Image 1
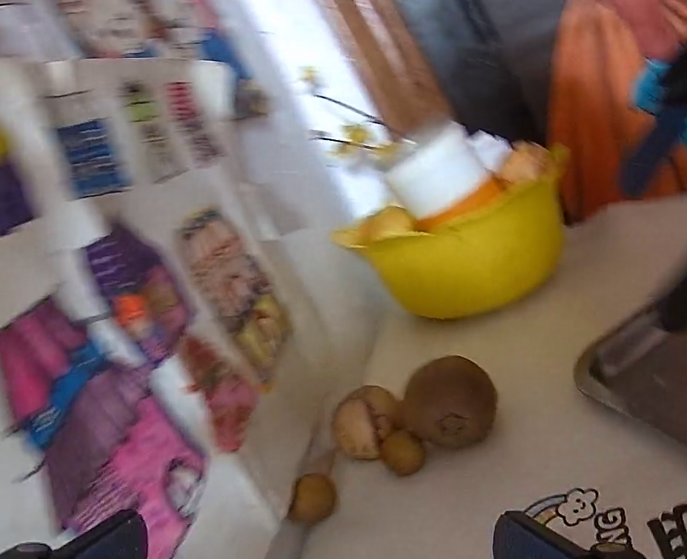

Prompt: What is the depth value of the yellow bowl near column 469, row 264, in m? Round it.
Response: 0.41 metres.

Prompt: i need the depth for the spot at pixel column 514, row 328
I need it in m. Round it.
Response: Approximately 0.41 metres.

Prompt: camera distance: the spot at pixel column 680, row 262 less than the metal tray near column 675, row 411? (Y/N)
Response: N

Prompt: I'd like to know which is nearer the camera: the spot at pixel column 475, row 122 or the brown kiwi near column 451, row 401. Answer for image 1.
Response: The brown kiwi near column 451, row 401 is nearer.

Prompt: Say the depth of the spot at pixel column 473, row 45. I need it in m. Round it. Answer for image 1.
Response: 0.72 metres or so.

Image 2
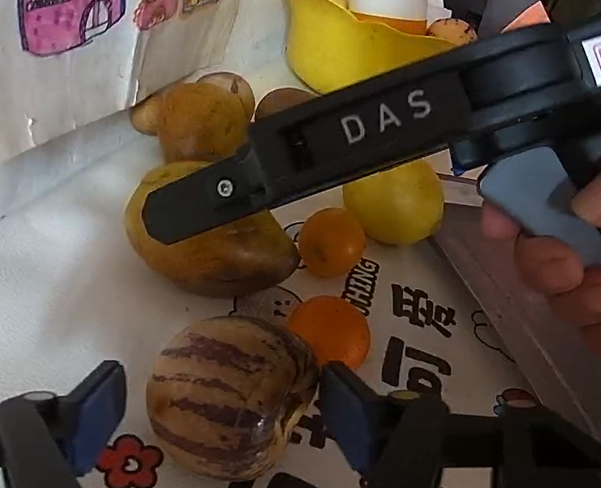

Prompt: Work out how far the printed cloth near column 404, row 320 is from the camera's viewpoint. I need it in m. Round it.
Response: I'd estimate 0.25 metres.

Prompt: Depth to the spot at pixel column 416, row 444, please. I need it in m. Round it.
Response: It's roughly 0.08 metres from the lens.

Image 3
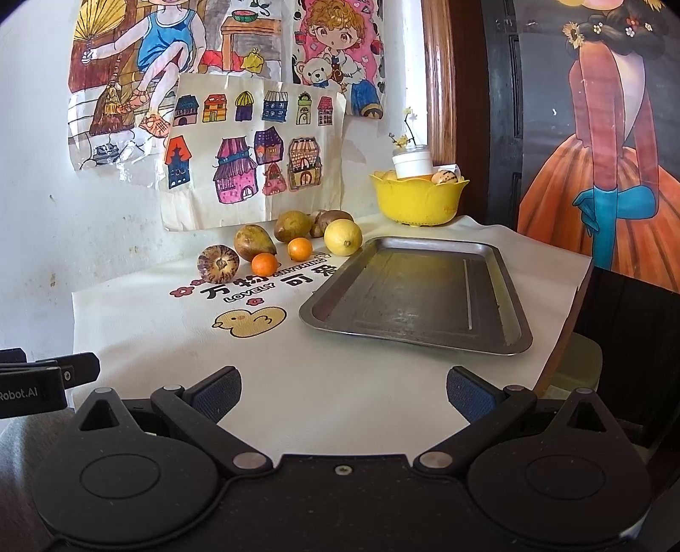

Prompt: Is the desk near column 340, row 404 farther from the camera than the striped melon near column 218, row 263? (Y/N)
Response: N

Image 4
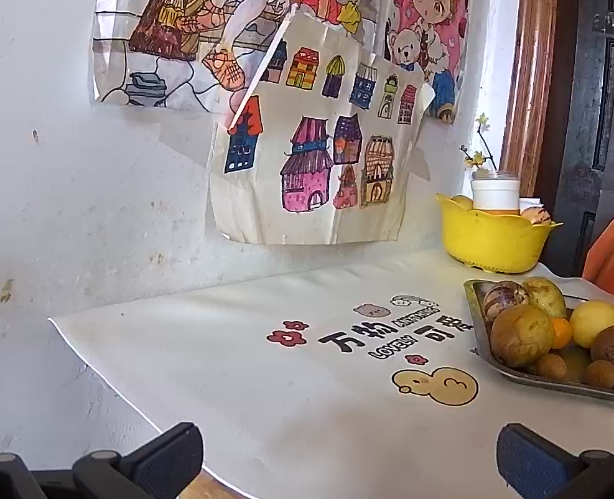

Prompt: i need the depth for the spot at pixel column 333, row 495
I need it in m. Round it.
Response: Its depth is about 0.19 metres.

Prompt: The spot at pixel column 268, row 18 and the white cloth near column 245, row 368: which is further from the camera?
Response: The spot at pixel column 268, row 18.

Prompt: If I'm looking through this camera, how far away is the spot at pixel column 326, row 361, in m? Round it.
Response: Around 0.33 metres.

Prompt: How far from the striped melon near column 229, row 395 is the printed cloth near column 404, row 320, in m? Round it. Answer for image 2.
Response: Looks like 0.14 metres.

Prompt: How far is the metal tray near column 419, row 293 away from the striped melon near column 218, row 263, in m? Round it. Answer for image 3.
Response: Approximately 0.23 metres.

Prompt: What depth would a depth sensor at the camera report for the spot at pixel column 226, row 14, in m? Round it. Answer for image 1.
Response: About 0.48 metres from the camera.

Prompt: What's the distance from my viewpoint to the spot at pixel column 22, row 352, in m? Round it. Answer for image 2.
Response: 0.16 metres or so.

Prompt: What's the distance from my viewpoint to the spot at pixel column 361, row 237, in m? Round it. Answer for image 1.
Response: It's roughly 0.49 metres from the lens.

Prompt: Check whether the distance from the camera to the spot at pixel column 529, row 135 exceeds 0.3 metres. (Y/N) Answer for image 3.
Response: Y

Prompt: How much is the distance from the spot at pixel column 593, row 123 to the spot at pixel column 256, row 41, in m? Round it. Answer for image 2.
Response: ~0.42 metres

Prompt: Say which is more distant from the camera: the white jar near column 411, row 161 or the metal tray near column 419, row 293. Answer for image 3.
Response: I think the white jar.

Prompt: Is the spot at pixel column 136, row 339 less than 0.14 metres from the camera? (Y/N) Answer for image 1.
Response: N

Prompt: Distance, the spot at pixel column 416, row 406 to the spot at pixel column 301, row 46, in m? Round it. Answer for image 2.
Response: 0.44 metres

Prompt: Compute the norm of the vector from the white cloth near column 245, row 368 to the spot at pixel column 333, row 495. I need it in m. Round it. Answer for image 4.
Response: That's roughly 0.13 metres.

